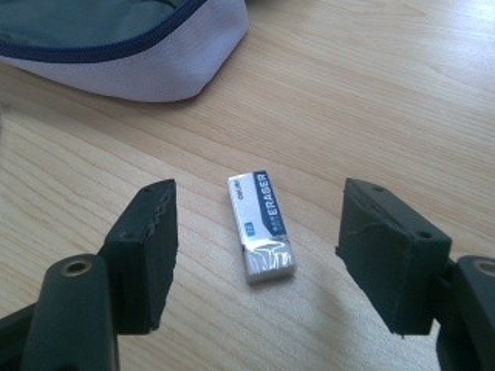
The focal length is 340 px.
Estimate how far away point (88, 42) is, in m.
0.212
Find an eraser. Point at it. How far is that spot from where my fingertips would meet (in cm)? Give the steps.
Where the fingertips would meet: at (257, 210), depth ≈ 11.2 cm
Eraser: at (260, 224), depth ≈ 12.7 cm
Ahead = object depth − fingertip depth = 12.7 − 11.2 = 1.5 cm
Right of the fingertips ≈ 0.2 cm
Down from the fingertips ≈ 0.6 cm
Distance = √(ahead² + right² + down²) = √(1.5² + 0.2² + 0.6²) = 1.6 cm
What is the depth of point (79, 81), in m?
0.167
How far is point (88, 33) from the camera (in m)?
0.219
